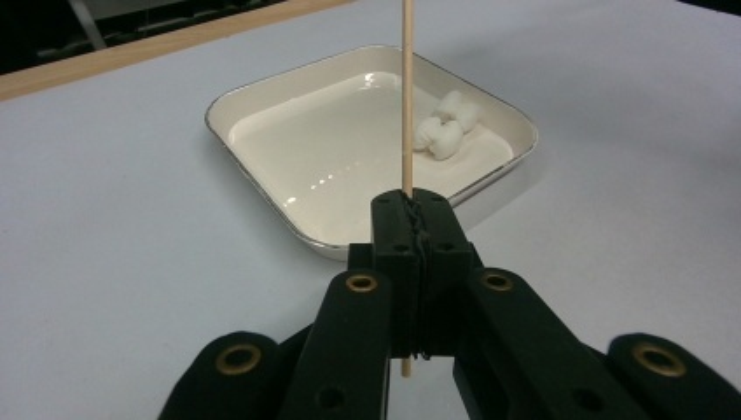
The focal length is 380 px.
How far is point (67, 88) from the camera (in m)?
0.28
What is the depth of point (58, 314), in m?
0.16
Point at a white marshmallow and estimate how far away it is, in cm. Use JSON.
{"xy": [448, 135], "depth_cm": 20.9}
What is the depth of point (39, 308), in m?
0.16
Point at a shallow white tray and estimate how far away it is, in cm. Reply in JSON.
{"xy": [306, 126], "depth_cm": 24.1}
